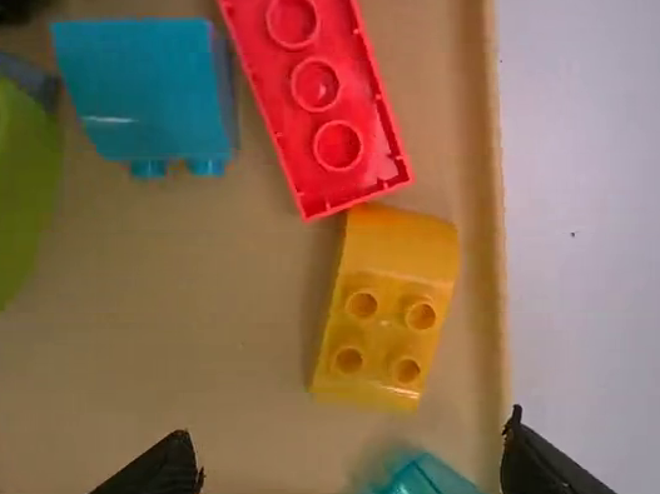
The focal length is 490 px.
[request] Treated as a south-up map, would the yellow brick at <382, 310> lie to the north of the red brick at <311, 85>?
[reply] yes
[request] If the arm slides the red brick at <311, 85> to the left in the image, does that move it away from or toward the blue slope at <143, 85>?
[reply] toward
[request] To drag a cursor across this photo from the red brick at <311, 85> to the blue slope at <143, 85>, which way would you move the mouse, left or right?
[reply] left
